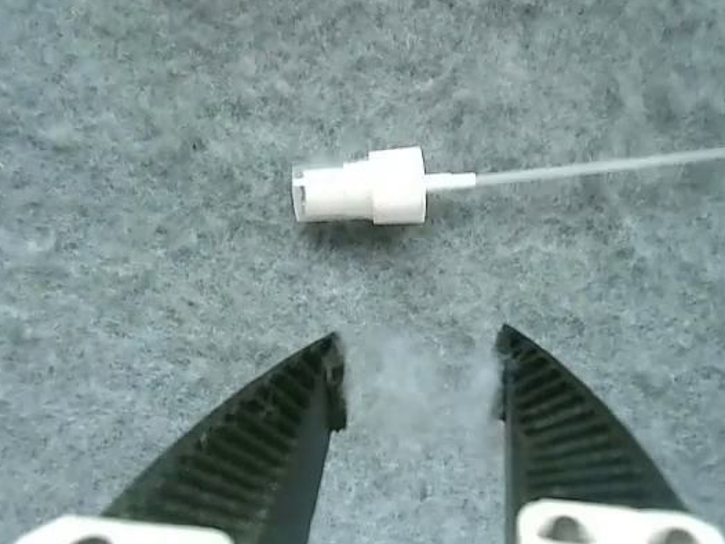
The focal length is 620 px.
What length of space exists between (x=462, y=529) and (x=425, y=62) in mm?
160

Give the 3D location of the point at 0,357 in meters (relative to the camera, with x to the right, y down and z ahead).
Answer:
(-0.117, 0.028, 0.203)

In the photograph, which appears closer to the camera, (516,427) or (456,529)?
(516,427)

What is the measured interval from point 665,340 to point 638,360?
12 mm

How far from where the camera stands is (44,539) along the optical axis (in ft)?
0.248

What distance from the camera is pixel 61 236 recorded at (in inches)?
7.96

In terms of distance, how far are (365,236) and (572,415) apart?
0.388ft

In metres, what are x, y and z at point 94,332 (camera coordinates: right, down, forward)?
(-0.088, 0.020, 0.205)

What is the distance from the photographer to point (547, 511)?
7.7 cm

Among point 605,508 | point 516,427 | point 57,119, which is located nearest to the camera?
point 605,508

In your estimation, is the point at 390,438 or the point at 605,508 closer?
the point at 605,508

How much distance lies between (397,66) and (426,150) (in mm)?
29

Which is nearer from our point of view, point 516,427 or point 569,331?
point 516,427

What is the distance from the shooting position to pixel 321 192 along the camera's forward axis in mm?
194

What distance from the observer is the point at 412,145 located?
20.9 cm

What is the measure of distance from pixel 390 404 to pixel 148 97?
129 millimetres

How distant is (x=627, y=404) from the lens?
22.0 cm

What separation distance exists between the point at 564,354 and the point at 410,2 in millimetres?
131

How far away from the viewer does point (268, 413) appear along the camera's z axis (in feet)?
0.362

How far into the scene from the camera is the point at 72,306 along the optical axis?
20.4 centimetres

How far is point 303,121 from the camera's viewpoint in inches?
8.09

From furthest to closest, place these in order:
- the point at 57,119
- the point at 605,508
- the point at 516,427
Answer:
the point at 57,119
the point at 516,427
the point at 605,508

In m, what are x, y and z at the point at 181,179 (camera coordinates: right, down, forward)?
(-0.059, -0.030, 0.204)
